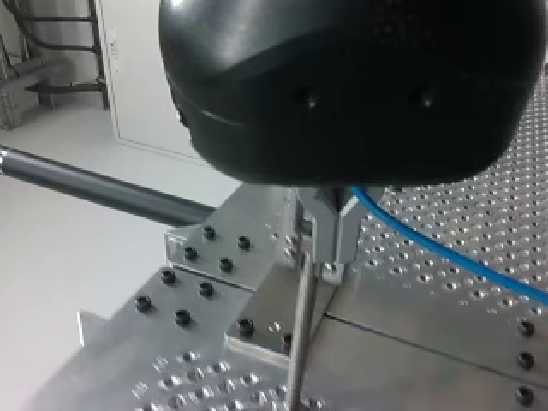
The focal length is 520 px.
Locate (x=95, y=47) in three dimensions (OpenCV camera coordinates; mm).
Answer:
(-689, -611, 2067)

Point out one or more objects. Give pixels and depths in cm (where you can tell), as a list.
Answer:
- cable [485,273]
- thin post [300,329]: 24.6 cm

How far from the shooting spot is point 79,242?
151.4 centimetres

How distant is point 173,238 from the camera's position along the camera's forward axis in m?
0.448

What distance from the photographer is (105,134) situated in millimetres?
2047

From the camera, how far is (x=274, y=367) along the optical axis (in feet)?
1.023

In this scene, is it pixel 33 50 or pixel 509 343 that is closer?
pixel 509 343

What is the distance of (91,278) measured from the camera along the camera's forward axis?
4.573 ft

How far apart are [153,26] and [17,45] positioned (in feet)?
2.386

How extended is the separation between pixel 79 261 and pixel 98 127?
0.801m

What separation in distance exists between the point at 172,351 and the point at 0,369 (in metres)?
1.030

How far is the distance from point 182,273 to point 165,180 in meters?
1.459

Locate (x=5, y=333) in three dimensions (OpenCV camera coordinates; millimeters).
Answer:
(-624, 298, 1236)

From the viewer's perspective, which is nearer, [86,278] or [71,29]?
[86,278]

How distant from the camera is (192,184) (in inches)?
70.37

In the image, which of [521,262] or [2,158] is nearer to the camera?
[521,262]

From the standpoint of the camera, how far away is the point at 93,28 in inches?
80.08

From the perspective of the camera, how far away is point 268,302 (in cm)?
35.2
